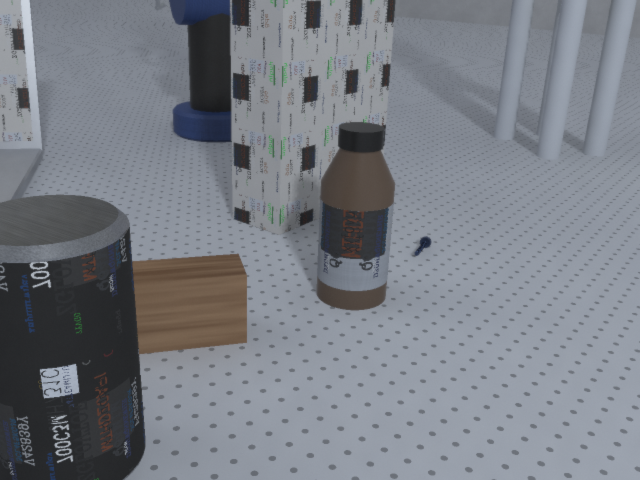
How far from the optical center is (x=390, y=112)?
1090 millimetres

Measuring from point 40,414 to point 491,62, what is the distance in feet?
5.353

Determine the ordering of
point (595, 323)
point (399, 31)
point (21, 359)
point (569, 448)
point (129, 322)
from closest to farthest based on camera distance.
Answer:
point (21, 359)
point (129, 322)
point (569, 448)
point (595, 323)
point (399, 31)

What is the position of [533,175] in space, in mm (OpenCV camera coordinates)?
(249, -75, 788)

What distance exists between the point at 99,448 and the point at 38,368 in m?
0.048

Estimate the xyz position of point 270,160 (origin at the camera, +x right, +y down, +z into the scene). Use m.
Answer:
(-0.042, -0.067, 0.568)

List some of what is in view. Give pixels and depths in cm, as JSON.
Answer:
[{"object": "bottle", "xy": [355, 220], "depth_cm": 44.1}]

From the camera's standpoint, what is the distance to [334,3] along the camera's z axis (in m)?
0.562

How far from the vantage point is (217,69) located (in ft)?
2.811

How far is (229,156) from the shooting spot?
813mm

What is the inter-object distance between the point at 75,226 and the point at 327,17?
0.360 meters

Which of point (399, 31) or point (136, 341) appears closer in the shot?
point (136, 341)

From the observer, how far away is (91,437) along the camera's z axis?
0.281 metres

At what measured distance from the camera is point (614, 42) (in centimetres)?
82.8

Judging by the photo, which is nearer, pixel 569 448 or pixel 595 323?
pixel 569 448

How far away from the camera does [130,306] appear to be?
28.5 cm

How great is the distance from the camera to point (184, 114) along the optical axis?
86.7 cm

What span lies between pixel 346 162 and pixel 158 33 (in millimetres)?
1776
